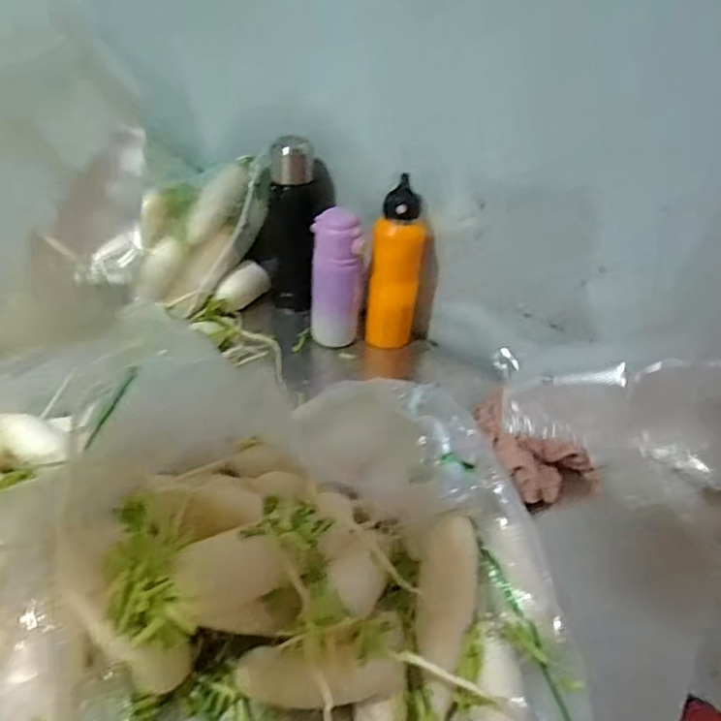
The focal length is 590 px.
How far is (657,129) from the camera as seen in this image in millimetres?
602

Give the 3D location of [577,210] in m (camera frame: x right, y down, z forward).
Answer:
(0.272, -0.188, 0.740)

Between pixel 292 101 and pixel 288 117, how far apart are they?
0.024 metres

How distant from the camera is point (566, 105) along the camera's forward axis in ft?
2.261

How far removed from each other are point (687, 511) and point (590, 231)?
357mm

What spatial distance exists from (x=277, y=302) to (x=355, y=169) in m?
0.280

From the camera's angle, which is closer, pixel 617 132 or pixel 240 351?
pixel 617 132

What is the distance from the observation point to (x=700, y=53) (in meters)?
0.533

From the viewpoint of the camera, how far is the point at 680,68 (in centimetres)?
55.5

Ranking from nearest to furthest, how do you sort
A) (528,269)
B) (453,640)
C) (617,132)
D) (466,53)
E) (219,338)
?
(453,640) < (617,132) < (466,53) < (528,269) < (219,338)

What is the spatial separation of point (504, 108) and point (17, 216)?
0.646 m

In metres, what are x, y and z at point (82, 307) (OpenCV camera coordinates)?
(-0.347, -0.066, 0.736)

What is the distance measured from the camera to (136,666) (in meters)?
0.520

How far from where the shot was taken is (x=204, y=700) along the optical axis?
0.529 meters

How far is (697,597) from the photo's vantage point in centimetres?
69.6

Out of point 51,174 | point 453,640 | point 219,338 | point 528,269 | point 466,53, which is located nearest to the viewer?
point 51,174

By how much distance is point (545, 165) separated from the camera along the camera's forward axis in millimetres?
742

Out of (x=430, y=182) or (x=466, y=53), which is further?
(x=430, y=182)

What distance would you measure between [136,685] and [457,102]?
753 mm

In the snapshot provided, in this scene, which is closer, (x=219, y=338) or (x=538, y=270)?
(x=538, y=270)

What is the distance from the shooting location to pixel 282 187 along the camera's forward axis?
0.900 meters

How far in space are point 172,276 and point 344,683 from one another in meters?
0.627

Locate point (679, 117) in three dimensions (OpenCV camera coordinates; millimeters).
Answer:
(310, -235, 572)
